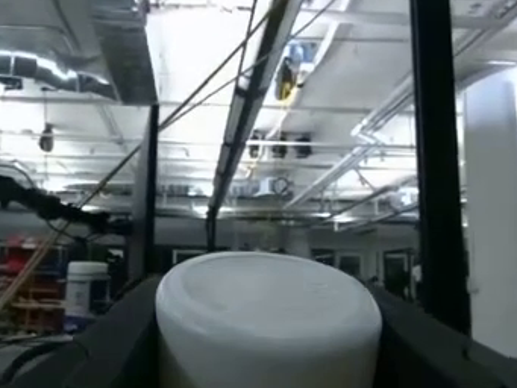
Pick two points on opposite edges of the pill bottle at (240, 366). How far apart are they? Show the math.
True span ~ 3.6 cm
Opposite edges: (159, 366), (374, 368)
Span in the image = sqrt((374 - 159)**2 + (368 - 366)**2) = 215 px
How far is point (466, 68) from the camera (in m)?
3.313
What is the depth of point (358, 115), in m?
4.366
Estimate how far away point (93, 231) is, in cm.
120.5
